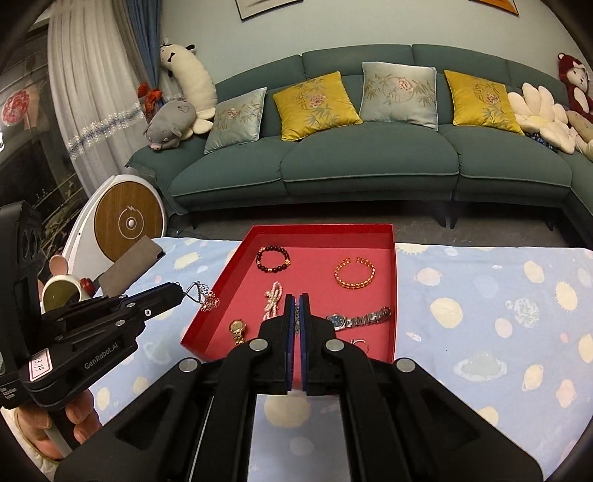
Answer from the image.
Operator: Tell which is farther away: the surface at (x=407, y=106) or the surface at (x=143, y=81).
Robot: The surface at (x=143, y=81).
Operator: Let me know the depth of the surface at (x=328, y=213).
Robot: 45.7 inches.
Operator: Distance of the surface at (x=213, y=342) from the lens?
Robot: 11.1 inches.
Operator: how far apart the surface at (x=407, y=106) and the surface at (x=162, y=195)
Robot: 56.2 inches.
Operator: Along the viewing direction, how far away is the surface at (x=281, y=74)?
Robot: 46.9 inches.
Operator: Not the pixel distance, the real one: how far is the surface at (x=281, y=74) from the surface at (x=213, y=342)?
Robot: 59.8 inches.
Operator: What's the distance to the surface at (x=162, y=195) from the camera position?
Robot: 46.8 inches.
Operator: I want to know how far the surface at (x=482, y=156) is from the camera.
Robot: 23.2 inches.
